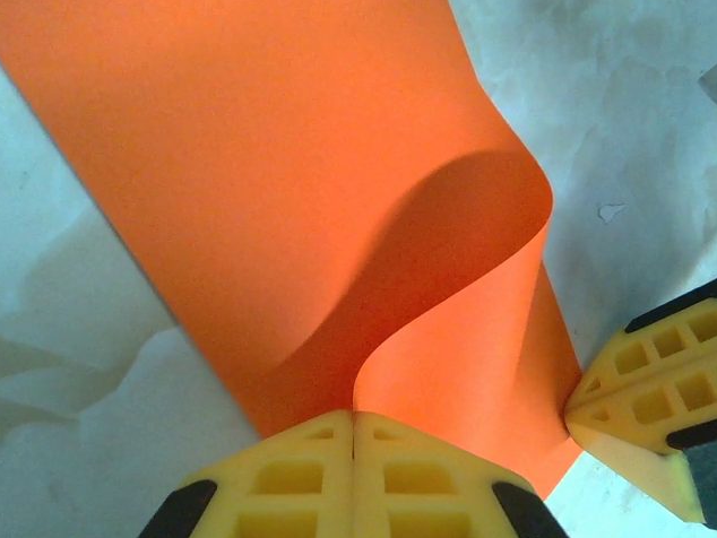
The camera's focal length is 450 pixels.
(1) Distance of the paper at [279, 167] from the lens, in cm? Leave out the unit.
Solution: 9.5
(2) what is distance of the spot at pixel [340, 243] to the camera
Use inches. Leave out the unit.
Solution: 4.0
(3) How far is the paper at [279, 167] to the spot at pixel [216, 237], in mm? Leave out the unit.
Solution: 20
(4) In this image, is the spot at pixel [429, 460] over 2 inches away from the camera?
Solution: Yes.
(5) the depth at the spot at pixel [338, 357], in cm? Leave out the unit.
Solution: 10.4
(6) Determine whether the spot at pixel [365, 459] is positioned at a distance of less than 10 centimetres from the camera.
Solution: Yes.
